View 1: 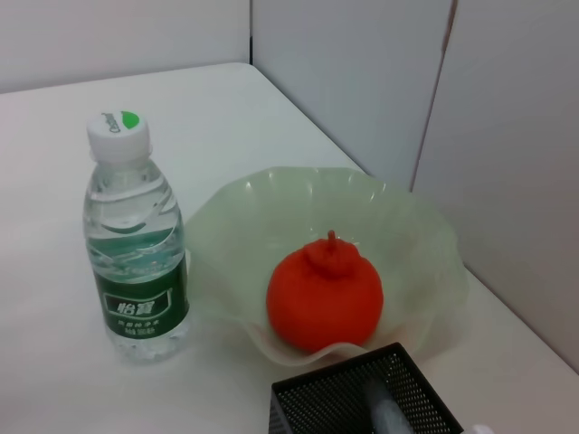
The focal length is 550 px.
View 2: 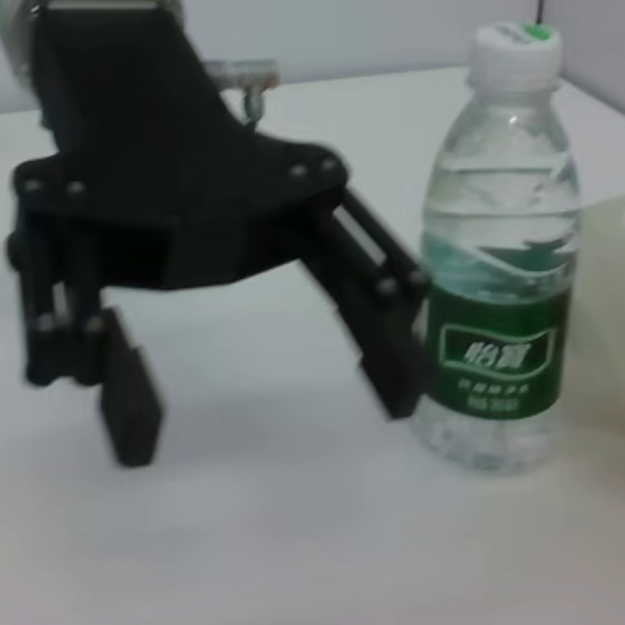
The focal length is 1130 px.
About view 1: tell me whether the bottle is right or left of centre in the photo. left
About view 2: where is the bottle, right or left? right
